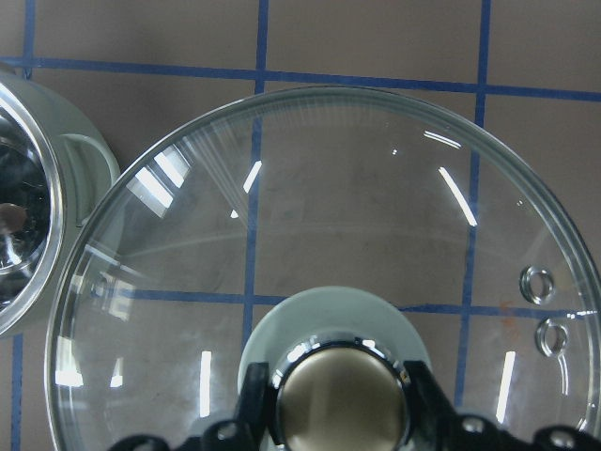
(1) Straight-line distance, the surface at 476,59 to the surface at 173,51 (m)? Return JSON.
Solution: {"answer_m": 0.32}
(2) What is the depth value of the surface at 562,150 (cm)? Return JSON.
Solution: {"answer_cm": 47}
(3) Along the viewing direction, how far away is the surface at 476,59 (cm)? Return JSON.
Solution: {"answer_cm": 46}
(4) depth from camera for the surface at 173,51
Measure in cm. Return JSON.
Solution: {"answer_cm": 45}
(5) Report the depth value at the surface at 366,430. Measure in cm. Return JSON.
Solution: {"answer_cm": 13}
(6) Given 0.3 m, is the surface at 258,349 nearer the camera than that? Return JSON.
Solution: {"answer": true}
